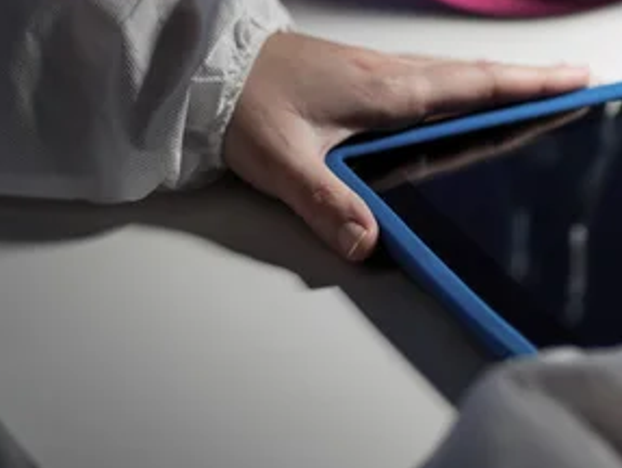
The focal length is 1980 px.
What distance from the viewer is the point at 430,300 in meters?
0.81

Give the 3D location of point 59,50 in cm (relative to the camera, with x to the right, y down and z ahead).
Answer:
(-11, -8, 88)

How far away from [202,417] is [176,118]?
0.57 ft

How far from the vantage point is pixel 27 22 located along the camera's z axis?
881 mm

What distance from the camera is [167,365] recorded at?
77 centimetres

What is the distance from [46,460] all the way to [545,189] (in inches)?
9.9

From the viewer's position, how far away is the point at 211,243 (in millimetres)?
849

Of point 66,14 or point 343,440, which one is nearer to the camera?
point 343,440

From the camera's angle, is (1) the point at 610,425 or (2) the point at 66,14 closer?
(1) the point at 610,425

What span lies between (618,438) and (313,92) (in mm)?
335

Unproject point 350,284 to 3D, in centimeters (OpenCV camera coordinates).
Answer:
(2, 2, 82)

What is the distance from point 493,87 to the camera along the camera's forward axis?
908 mm

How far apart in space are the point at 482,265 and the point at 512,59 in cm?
21

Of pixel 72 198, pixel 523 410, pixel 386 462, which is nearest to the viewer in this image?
pixel 523 410

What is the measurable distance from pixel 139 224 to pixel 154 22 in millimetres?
94

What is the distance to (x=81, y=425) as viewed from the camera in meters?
0.74

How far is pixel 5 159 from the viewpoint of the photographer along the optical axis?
0.88m

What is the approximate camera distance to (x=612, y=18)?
1017mm

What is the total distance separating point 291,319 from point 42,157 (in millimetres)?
150

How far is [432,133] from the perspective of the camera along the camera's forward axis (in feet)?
2.89

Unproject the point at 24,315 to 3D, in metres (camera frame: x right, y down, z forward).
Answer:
(-0.12, 0.03, 0.80)

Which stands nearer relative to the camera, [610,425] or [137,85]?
[610,425]

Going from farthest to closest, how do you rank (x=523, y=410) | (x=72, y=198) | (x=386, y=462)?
(x=72, y=198), (x=386, y=462), (x=523, y=410)
